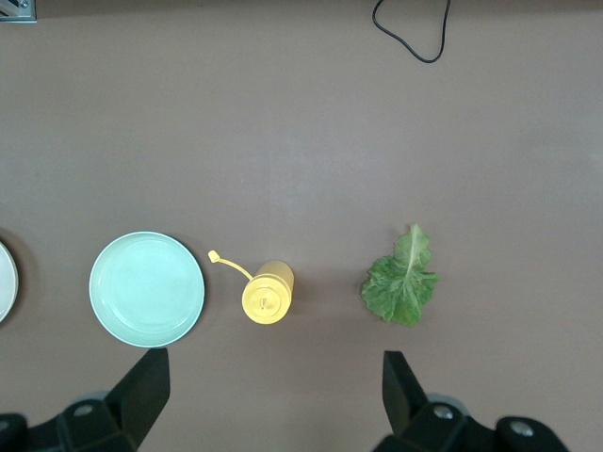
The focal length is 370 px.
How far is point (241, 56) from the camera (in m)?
0.62
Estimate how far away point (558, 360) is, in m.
0.62
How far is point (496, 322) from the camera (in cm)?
62.5
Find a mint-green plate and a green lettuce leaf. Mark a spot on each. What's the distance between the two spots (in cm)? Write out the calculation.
Mint-green plate: pixel (147, 289), depth ≈ 63.1 cm
Green lettuce leaf: pixel (399, 286), depth ≈ 60.7 cm
Difference in the image plane ≈ 43.0 cm
Depth difference = 63.1 − 60.7 = 2.4 cm
Total distance = √(difference in the image plane² + depth difference²) = √(43.0² + 2.4²) = 43.1 cm
